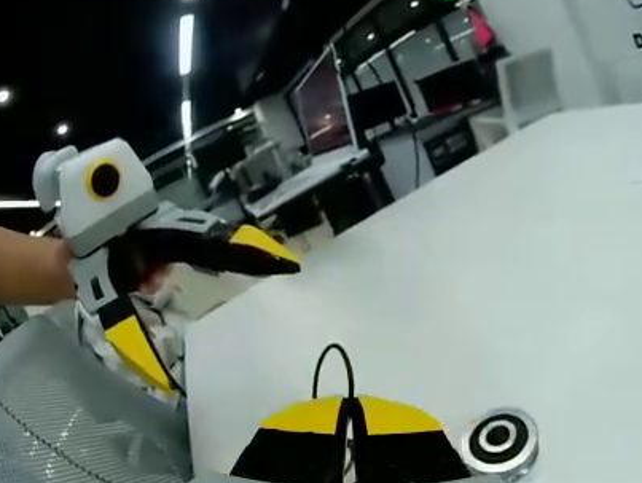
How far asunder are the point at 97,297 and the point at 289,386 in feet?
0.592

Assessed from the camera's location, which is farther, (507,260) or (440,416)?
(507,260)

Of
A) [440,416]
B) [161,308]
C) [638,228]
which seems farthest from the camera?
[161,308]

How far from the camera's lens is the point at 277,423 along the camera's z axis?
82 mm

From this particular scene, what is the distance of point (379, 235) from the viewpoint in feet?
1.755

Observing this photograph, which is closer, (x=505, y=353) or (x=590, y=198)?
(x=505, y=353)

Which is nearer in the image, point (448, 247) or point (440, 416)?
point (440, 416)

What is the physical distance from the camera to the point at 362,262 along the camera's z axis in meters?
0.467

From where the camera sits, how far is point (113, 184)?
20.2cm

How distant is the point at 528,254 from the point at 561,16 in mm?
2212

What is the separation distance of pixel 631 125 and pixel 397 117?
2.329m

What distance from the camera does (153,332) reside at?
0.794 meters

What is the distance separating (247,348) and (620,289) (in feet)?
1.264

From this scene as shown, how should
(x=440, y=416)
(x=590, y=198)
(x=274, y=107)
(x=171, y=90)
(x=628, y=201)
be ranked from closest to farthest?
(x=440, y=416)
(x=628, y=201)
(x=590, y=198)
(x=171, y=90)
(x=274, y=107)

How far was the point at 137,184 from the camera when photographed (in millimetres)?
217

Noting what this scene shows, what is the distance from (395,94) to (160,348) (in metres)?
2.610

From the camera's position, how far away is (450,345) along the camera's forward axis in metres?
0.241

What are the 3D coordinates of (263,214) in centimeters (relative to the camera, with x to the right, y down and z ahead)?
(-10.9, -5.0, 63.2)

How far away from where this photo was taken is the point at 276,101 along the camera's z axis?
15.414ft

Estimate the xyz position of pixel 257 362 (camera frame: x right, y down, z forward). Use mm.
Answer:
(-70, 131, 345)

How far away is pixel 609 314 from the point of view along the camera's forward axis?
172 mm

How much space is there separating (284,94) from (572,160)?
478.7 cm

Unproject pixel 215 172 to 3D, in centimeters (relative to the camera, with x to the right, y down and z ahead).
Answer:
(-116.2, -73.7, 352.8)
